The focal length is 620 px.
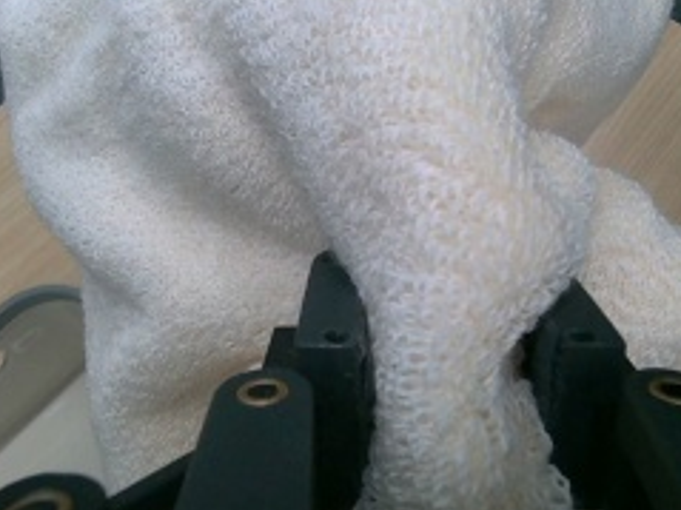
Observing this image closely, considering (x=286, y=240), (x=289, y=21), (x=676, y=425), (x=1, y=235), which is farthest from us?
(x=1, y=235)

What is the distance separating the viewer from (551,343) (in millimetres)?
79

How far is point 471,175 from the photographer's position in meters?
0.08

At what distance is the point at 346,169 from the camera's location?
85 millimetres

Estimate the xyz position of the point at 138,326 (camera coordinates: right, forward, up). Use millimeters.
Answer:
(-39, 123, -14)

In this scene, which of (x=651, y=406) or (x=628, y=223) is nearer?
(x=651, y=406)

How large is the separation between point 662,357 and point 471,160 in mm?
54

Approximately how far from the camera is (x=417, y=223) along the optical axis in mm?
81

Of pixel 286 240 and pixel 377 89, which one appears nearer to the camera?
pixel 377 89

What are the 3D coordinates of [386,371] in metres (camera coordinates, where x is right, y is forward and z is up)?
(0.006, 0.081, -0.015)

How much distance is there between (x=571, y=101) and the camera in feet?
0.42

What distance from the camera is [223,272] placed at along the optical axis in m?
0.11

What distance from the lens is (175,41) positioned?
0.300 ft

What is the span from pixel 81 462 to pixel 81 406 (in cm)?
3.4

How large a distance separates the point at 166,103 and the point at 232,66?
1.2 cm

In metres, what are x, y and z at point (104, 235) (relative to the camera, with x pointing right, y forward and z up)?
(-0.044, 0.117, 0.004)

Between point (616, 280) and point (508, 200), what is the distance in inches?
1.56

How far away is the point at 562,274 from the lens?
0.09 meters

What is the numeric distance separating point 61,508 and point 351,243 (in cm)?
4.7

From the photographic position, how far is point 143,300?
117 millimetres

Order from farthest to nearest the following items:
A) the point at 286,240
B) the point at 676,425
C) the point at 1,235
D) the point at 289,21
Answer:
the point at 1,235 → the point at 286,240 → the point at 289,21 → the point at 676,425

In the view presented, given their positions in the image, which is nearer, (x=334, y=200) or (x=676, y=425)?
(x=676, y=425)
